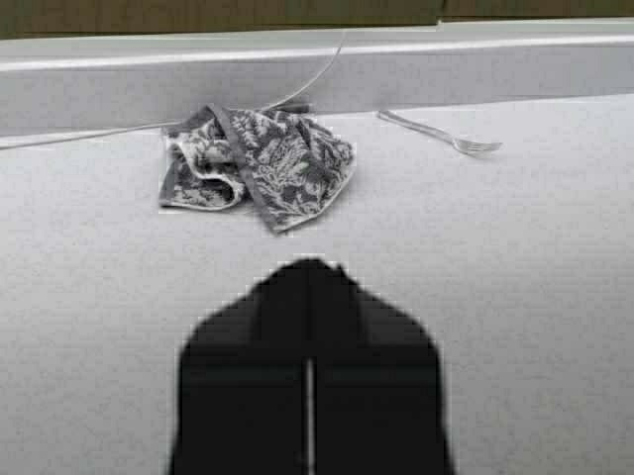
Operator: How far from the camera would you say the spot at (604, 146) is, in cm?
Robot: 87.5 centimetres.
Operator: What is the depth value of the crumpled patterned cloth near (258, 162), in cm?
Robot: 74.3 centimetres.
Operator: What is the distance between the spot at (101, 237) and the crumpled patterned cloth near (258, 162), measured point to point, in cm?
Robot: 18.9 centimetres.
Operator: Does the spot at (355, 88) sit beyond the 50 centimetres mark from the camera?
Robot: Yes.
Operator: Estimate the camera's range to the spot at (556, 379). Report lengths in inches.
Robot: 24.4 inches.
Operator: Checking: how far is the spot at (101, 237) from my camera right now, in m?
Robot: 0.685 metres.
